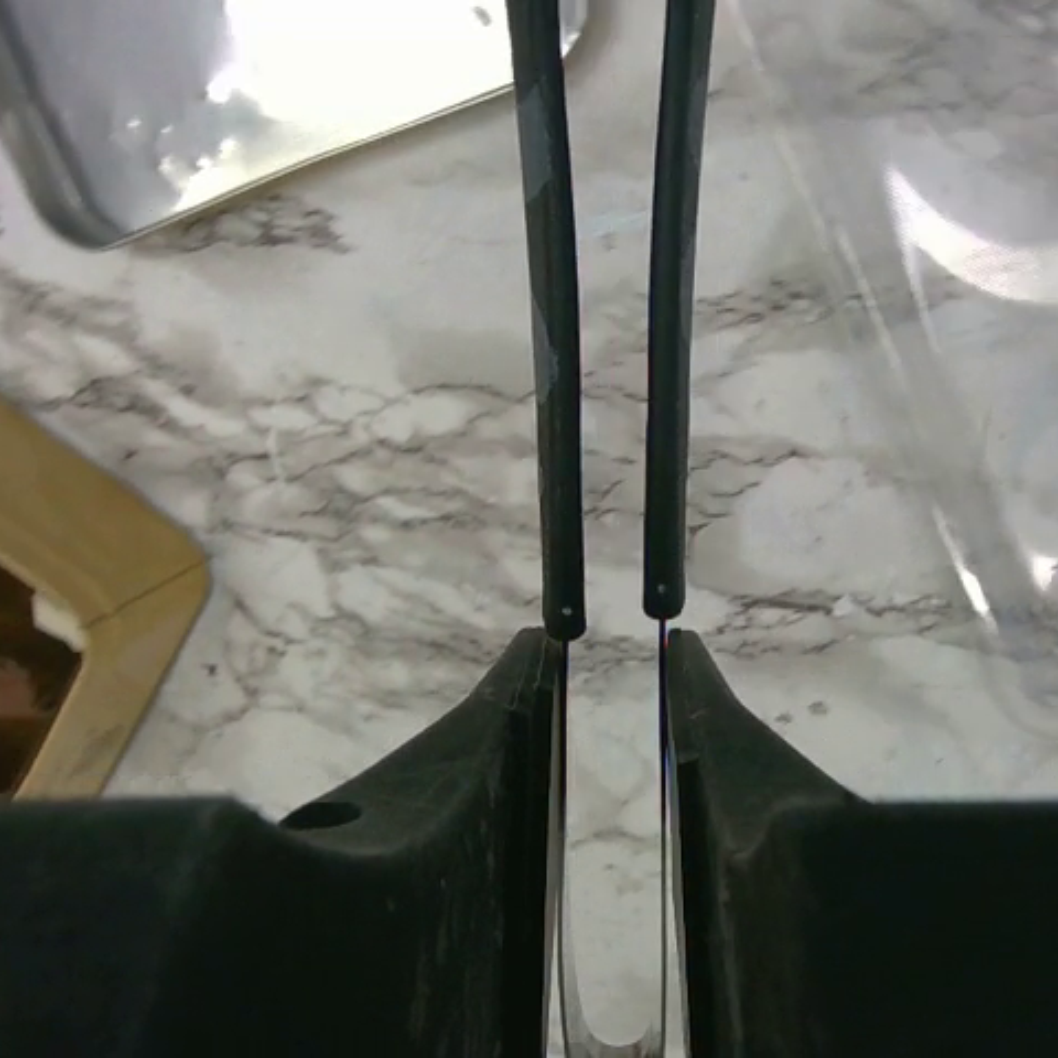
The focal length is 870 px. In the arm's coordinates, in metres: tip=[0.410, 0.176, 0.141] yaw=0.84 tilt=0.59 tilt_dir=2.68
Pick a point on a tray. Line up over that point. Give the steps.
Tray: at (144, 111)
Where the gripper would land: (707, 479)
Gap right in the picture ≈ -0.168 m
Gap up in the picture ≈ 0.111 m
Picture right, in the arm's axes = (cos(yaw), sin(yaw)) = (cos(0.84), sin(0.84)) = (0.667, 0.745)
Picture up, in the arm's axes = (-sin(yaw), cos(yaw)) = (-0.745, 0.667)
Move = gap right × picture right + gap up × picture up = -0.168 × (0.667, 0.745) + 0.111 × (-0.745, 0.667) = (-0.195, -0.051) m
Target = tip + move = (0.410, 0.176) + (-0.195, -0.051) = (0.215, 0.125) m
Distance to move = √((-0.195)² + (-0.051)²) = 0.202 m
Lined up before moving (within 0.02 m)? 0.202 ≥ 0.02, so no
